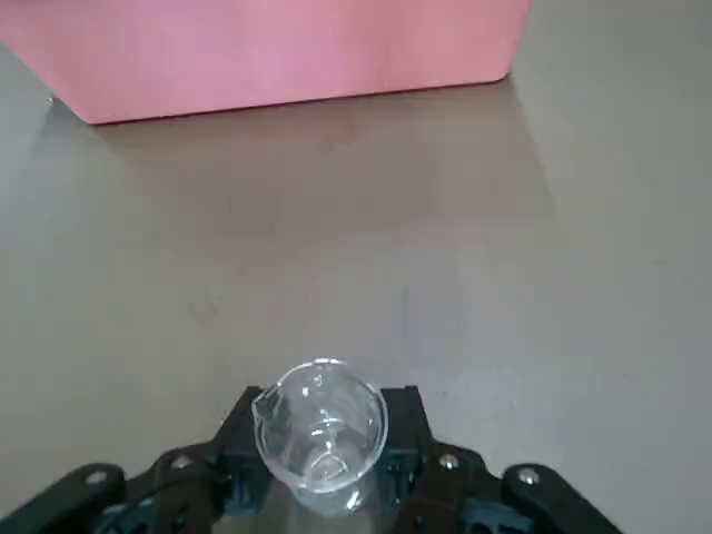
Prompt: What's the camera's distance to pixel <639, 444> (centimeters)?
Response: 17.3 cm

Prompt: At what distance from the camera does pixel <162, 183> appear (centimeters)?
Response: 27.0 cm

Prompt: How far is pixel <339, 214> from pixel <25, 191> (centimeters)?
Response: 21.2 cm

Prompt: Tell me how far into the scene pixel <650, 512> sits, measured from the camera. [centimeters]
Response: 16.2 cm

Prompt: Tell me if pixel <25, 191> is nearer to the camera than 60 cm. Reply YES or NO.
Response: YES

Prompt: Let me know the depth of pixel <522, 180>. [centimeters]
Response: 24.4 cm

